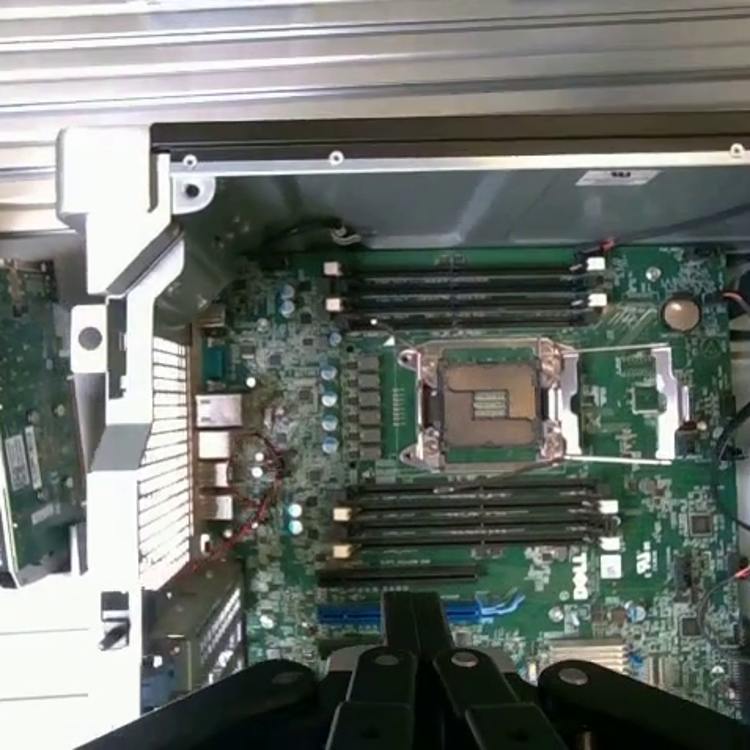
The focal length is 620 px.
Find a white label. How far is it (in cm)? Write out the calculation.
Position in the image: (13, 444)
Edge pixels: (13, 436), (20, 489)
Span in pixels = √((20 - 13)² + (489 - 436)²) = 53 px
Actual span ≈ 2.6 cm
Distance = focal length × actual span / span in pixels = 620 × 2.6 / 53 = 30.4 cm
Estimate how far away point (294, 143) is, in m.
0.212
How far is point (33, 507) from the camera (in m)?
0.310
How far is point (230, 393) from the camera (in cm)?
33.4
